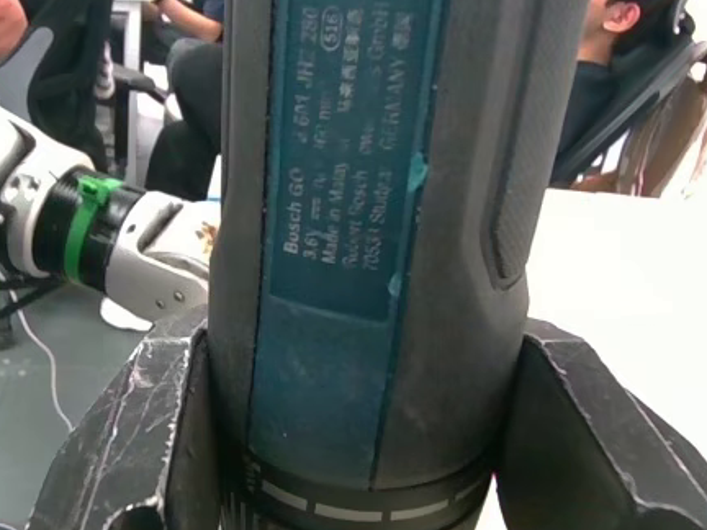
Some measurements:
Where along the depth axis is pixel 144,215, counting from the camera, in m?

0.280 m.

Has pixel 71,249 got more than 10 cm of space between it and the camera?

Yes.

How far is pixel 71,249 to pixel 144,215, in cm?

3.9 cm.

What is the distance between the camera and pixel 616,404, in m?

0.068 m.

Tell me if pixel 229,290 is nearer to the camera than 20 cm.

Yes.

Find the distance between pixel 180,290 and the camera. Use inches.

10.8 in.

